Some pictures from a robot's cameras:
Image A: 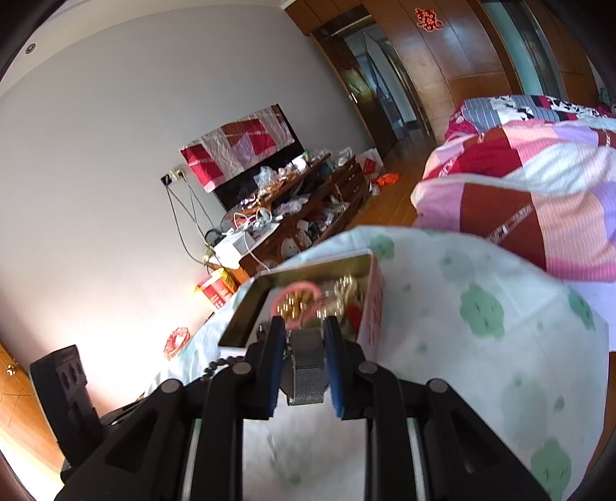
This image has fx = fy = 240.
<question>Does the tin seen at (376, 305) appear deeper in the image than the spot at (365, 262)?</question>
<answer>No</answer>
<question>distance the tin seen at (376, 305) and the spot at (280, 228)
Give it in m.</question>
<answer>1.16</answer>
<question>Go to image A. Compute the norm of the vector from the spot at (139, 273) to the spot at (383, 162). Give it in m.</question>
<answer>2.91</answer>
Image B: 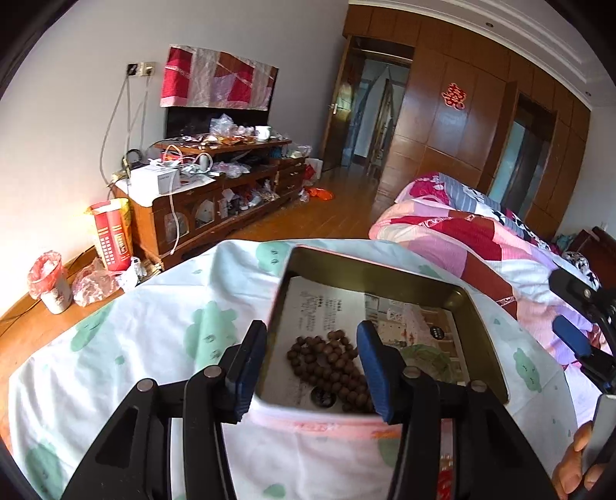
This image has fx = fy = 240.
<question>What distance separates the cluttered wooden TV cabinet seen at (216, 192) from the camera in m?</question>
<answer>1.14</answer>
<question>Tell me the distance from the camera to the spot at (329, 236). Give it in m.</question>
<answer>1.65</answer>
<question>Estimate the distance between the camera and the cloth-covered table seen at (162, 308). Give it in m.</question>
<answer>0.17</answer>
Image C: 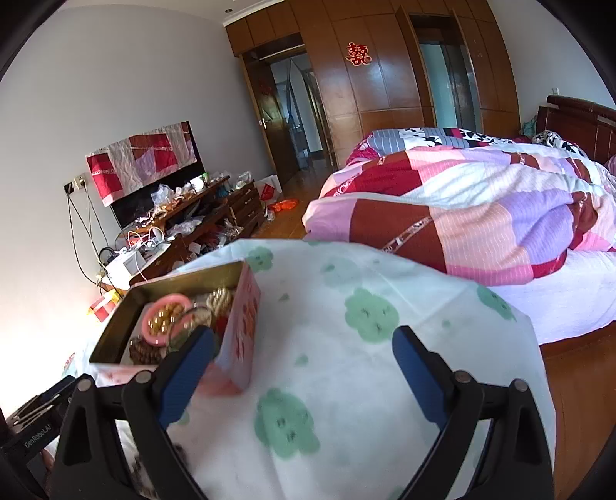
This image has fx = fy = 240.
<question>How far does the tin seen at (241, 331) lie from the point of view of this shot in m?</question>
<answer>0.20</answer>
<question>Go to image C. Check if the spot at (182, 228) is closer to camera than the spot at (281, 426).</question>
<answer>No</answer>
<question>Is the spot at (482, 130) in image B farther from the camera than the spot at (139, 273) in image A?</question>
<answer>Yes</answer>
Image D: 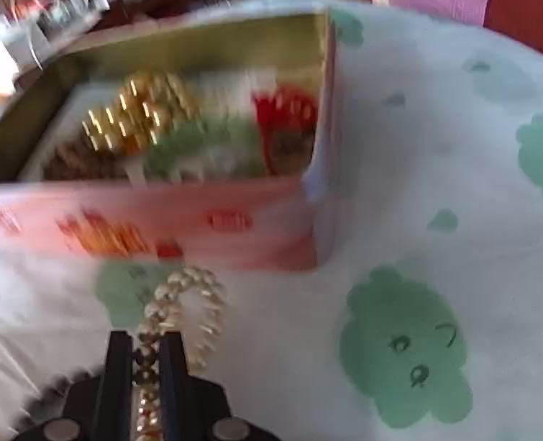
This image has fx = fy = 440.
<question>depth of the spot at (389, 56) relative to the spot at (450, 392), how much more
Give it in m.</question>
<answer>0.13</answer>
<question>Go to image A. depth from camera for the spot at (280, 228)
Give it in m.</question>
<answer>1.36</answer>
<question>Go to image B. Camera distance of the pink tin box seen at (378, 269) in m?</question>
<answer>0.23</answer>
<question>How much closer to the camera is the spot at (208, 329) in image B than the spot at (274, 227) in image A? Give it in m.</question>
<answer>1.15</answer>
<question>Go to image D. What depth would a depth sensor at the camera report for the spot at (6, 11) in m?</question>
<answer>1.18</answer>
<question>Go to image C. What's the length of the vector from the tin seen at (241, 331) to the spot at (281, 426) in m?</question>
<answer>0.09</answer>
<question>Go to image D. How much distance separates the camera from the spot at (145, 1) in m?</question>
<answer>1.28</answer>
